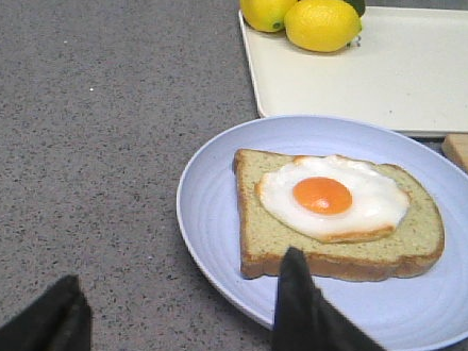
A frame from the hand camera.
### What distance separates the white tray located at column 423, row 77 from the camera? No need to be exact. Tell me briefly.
Measured from the camera, the white tray located at column 423, row 77 is 56 cm away.

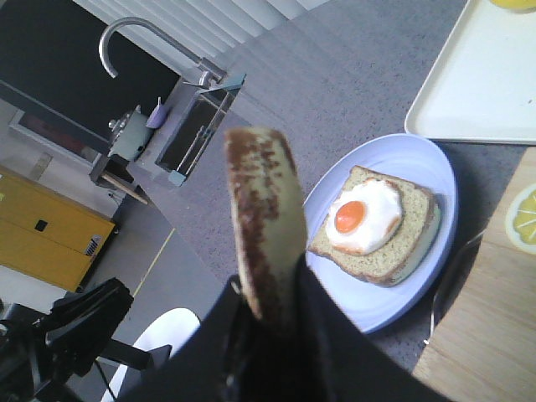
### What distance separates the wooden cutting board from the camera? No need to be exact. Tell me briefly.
Measured from the camera, the wooden cutting board is 28 cm away.

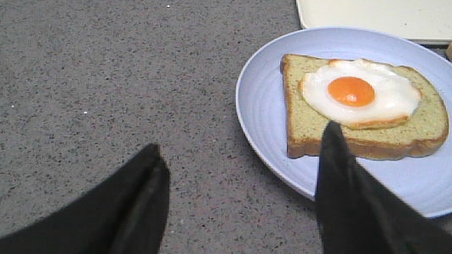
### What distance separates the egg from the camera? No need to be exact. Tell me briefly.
Measured from the camera, the egg is 36 cm away.

